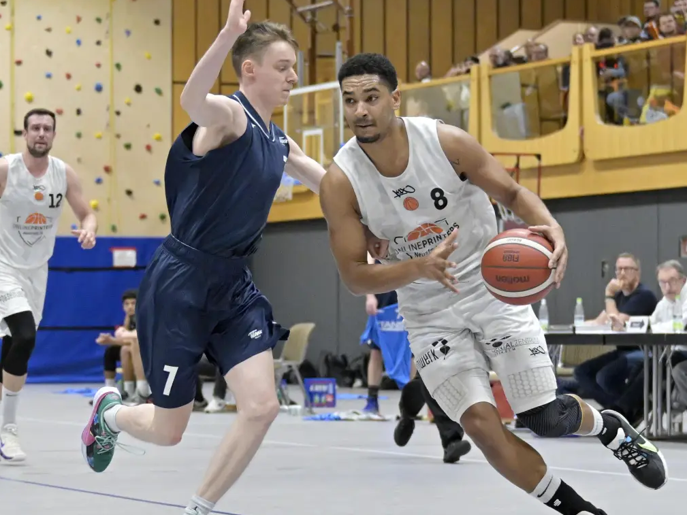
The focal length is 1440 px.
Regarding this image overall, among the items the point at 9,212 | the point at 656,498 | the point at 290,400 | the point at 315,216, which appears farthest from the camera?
the point at 315,216

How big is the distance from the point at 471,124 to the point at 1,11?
340 inches

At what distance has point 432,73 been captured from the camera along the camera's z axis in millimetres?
24511

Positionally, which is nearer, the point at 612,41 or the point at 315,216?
the point at 612,41

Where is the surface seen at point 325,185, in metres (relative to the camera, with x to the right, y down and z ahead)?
(-0.06, -0.26, 5.15)

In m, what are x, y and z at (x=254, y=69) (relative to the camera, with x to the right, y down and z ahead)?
(-0.32, -0.69, 5.29)

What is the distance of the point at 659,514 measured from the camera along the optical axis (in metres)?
6.36

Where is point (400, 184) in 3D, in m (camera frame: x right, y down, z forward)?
(0.20, -0.26, 5.13)

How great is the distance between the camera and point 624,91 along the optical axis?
1725cm

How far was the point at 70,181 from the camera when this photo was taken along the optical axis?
929 centimetres

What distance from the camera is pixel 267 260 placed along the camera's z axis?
24.6m

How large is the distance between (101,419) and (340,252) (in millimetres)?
1453

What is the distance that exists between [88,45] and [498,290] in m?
19.7

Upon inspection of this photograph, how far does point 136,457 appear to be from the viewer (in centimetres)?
950

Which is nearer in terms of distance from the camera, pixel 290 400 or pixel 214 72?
pixel 214 72

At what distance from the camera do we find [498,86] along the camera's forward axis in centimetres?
1887

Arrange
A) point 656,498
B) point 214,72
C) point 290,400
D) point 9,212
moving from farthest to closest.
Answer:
1. point 290,400
2. point 9,212
3. point 656,498
4. point 214,72

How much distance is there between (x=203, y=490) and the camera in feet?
16.6

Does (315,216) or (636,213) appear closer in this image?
(636,213)

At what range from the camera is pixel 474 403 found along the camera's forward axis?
16.8 ft

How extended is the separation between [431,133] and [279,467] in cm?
412

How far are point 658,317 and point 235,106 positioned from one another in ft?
23.9

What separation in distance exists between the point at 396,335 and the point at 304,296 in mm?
9372
